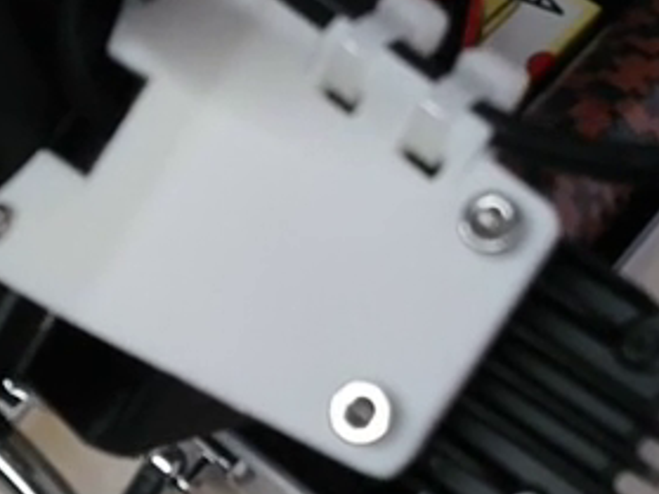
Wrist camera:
Operator: Estimate, in the real 3D scene, the distance from the point at (x=331, y=60) to the point at (x=379, y=421). (Unit: cm) Digits only.
Robot: 4.3
Operator: Depth estimate for the point at (x=428, y=74), please. (Unit: cm) Digits only.
Robot: 13.7
Operator: What's the depth to the point at (x=364, y=308)? (Unit: cm) Digits only.
Robot: 13.3
Operator: Compute the depth of the point at (x=353, y=117) in camera coordinates. (Unit: cm) Digits only.
Robot: 14.0
